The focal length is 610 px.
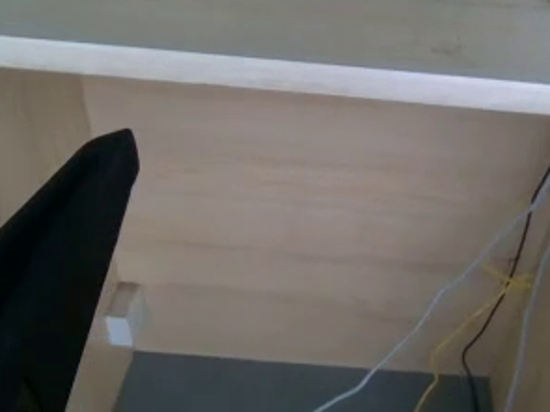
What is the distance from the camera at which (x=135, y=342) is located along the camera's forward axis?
1.237 m

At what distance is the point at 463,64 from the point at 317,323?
878 mm

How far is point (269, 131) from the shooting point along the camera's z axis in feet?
2.882

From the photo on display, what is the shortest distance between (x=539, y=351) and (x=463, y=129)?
38.2 cm

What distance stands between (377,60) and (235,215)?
26.89 inches

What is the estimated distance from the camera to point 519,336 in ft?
3.365

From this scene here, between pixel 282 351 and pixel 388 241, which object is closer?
pixel 388 241

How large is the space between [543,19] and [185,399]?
991 millimetres

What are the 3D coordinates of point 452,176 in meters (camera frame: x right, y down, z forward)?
(0.262, -0.043, 0.890)

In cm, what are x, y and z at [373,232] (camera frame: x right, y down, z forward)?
(15.8, 4.3, 98.2)

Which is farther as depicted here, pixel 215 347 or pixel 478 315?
pixel 215 347

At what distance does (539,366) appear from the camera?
0.936m

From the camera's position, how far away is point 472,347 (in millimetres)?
1114

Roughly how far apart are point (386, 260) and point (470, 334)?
233mm

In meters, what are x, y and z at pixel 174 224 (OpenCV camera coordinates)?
(-0.166, 0.031, 1.022)

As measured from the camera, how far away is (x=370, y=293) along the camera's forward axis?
1.080 m

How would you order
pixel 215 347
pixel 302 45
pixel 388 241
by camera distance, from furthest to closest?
1. pixel 215 347
2. pixel 388 241
3. pixel 302 45

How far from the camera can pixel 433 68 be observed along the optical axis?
32.1 centimetres

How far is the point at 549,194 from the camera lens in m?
0.872

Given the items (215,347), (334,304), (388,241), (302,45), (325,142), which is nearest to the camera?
(302,45)

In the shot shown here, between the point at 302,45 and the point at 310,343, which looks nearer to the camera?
the point at 302,45

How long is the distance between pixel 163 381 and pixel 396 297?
473 mm

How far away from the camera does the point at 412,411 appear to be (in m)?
1.140
